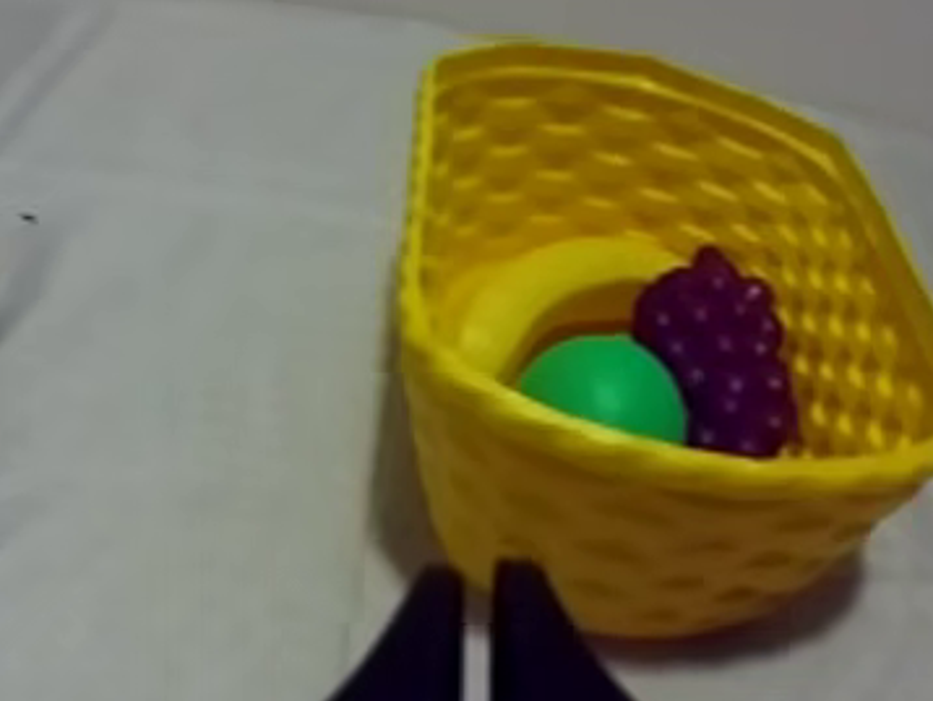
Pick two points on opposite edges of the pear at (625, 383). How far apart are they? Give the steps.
Physical size ≈ 5.2 cm
Edge pixels: (538, 355), (682, 401)
Apparent size = √((682 − 538)² + (401 − 355)²) = 151 px
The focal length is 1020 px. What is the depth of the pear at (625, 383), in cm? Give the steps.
Distance from the camera = focal length × physical size ÷ apparent size = 1020 × 5.2 ÷ 151 = 35.1 cm
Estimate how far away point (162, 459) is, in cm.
33.7
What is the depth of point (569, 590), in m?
0.286
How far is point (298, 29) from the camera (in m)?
0.584
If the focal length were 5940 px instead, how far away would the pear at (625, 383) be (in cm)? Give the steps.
Distance from the camera = focal length × physical size ÷ apparent size = 5940 × 5.2 ÷ 151 = 204.6 cm
